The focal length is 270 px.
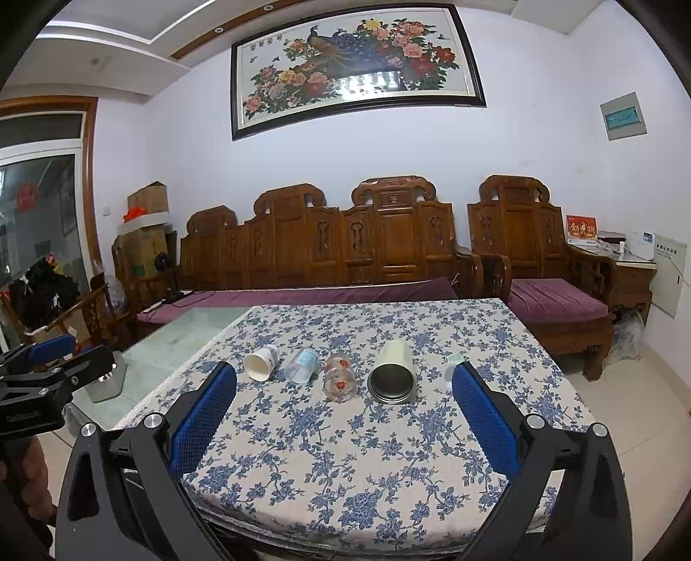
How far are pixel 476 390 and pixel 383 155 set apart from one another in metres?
1.695

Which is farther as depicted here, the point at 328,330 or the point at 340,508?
the point at 328,330

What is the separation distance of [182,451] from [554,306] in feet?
4.255

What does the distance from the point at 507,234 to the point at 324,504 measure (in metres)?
1.664

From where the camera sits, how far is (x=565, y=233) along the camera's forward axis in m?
1.290

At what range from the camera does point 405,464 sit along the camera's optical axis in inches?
13.04

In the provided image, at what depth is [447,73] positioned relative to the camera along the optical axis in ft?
4.000

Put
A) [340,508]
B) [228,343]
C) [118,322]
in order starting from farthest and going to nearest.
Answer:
[118,322]
[228,343]
[340,508]

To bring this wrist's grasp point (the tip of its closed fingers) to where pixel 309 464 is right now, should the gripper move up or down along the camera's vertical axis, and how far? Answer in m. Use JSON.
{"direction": "down", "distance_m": 0.235}

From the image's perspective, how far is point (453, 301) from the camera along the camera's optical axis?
91.4 cm

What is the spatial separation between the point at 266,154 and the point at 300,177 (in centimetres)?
33.1

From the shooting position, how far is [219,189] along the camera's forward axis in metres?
1.823

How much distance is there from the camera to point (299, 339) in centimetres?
76.8

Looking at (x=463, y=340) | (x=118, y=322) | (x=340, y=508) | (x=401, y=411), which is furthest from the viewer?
(x=118, y=322)

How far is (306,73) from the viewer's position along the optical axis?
1.409 m

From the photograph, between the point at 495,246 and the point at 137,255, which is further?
the point at 137,255

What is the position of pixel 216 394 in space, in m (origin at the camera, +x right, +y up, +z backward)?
(-0.051, -0.041, -0.091)

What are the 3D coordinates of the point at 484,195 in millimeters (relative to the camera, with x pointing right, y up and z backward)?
(874, 593, -1420)

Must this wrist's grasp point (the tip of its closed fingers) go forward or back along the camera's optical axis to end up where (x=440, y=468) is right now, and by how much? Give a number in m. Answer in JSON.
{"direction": "forward", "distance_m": 0.182}

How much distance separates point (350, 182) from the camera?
63.40 inches

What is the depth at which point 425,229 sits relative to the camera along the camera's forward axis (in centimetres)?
152.9

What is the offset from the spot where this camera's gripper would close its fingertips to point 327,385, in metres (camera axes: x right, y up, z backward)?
(-0.037, -0.166, -0.414)

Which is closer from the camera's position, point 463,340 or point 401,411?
point 401,411

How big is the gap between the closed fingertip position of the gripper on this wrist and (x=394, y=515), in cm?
28.9

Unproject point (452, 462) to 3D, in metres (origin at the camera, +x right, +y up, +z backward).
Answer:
(0.163, -0.259, -0.314)

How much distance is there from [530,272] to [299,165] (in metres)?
1.663

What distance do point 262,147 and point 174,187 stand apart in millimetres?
982
